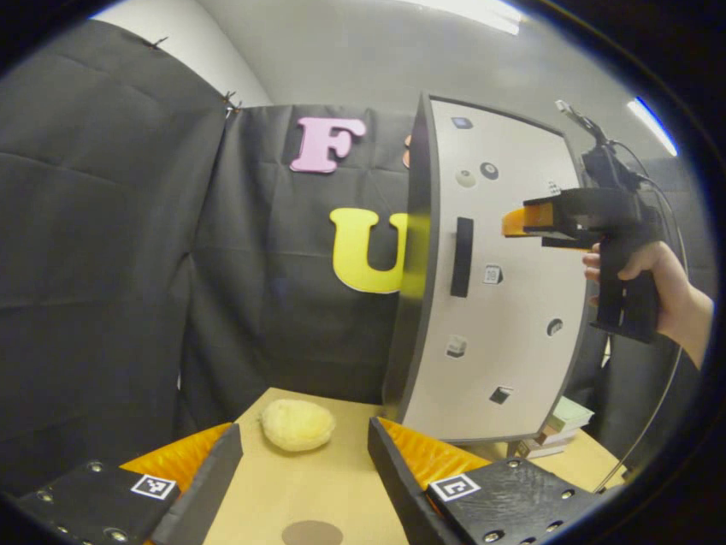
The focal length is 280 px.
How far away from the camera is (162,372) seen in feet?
2.225

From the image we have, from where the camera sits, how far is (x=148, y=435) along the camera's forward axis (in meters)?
0.546

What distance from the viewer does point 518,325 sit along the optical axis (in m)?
0.461

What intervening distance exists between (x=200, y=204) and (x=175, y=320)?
508 mm

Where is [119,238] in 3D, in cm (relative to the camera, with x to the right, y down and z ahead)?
(-66.8, -13.0, 53.5)

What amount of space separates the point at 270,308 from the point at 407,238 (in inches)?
20.60

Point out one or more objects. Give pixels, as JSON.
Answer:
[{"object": "table", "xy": [290, 500]}, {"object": "round brown coaster", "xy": [312, 536]}]

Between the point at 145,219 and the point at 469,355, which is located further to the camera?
the point at 145,219

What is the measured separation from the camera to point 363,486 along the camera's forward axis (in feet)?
1.370

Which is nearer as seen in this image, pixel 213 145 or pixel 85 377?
pixel 85 377

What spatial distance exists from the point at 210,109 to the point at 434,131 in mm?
978

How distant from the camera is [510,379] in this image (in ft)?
1.506

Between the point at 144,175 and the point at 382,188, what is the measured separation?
32.55 inches

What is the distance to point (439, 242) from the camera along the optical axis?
0.468 metres

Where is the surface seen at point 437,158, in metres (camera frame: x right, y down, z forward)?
(0.154, -0.247, 0.477)

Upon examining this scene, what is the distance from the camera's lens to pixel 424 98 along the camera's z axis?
500mm

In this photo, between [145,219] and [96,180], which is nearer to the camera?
[96,180]

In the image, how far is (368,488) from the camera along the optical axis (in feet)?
1.347
